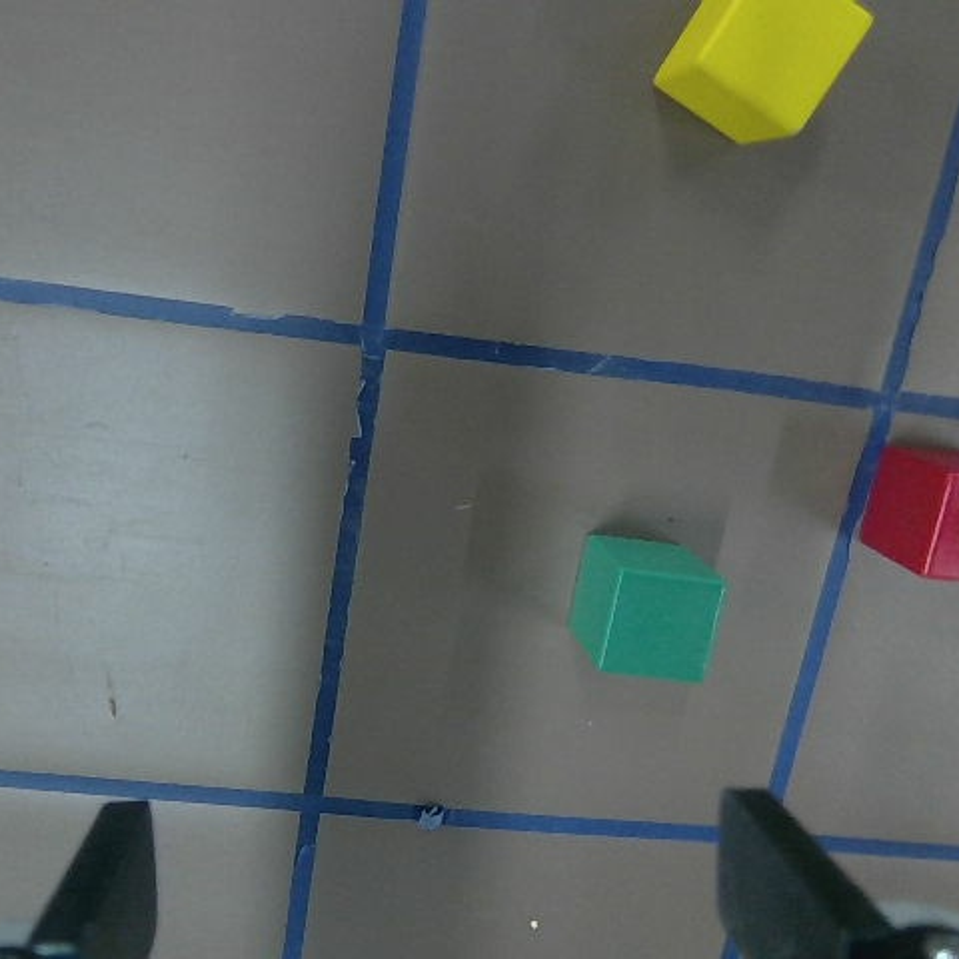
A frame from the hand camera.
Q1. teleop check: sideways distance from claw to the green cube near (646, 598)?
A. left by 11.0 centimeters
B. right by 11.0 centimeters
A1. B

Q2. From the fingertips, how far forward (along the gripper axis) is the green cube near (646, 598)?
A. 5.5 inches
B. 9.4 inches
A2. B

